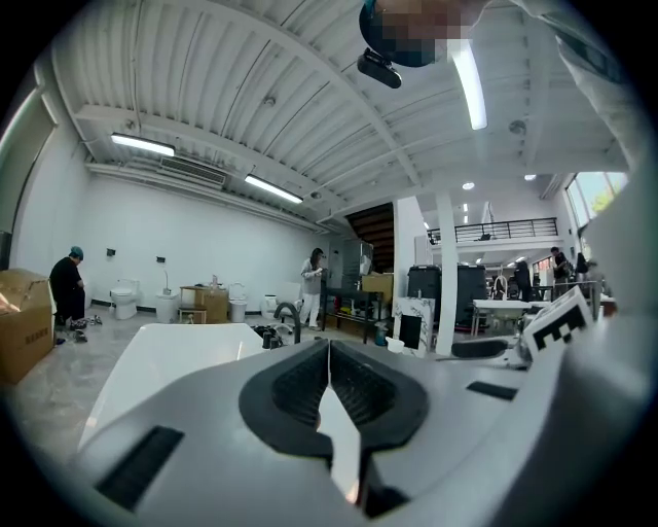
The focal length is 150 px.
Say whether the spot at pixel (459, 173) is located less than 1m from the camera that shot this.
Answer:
no
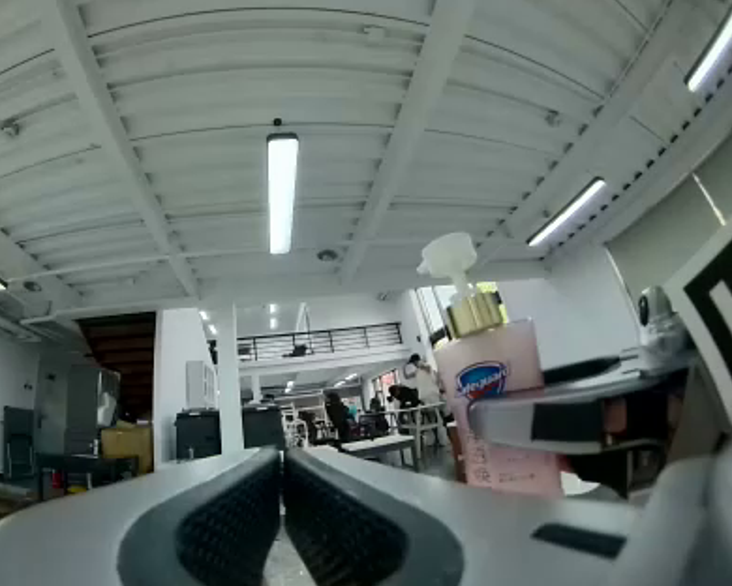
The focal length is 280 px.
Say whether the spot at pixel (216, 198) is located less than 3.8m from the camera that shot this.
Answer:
yes
